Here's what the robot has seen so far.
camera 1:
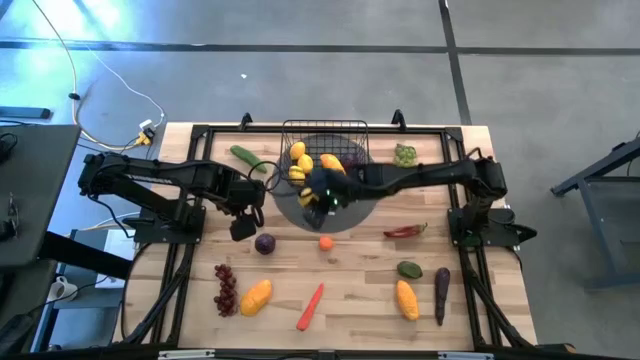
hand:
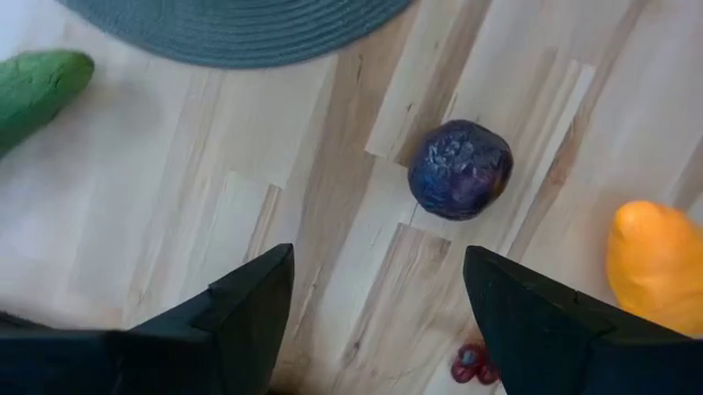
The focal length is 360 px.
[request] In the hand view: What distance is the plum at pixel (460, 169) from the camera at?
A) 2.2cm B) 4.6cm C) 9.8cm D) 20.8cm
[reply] D)
